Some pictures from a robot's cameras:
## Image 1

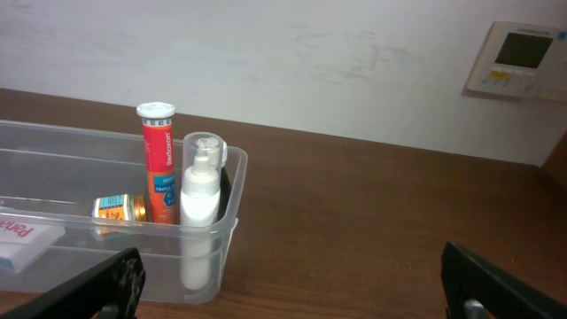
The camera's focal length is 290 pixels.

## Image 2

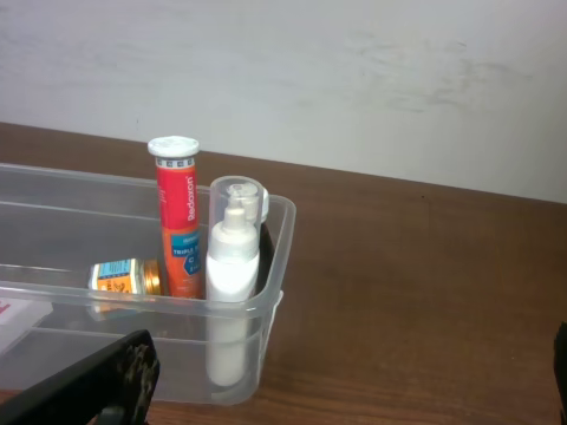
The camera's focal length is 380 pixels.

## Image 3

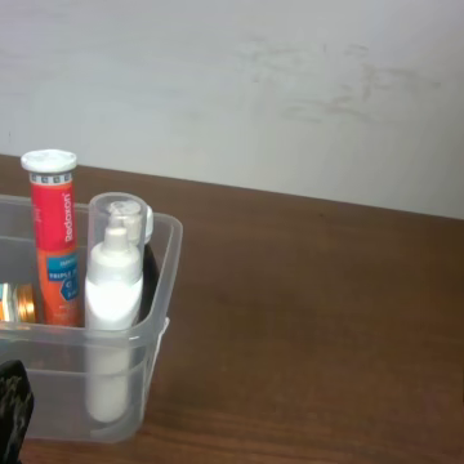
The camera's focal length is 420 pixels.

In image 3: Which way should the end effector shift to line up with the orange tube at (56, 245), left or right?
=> left
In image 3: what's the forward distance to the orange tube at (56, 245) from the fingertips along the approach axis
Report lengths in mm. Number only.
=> 186
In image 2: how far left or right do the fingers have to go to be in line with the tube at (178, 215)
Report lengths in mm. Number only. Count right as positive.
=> -123
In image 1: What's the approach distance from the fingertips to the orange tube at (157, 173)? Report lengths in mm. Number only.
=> 185
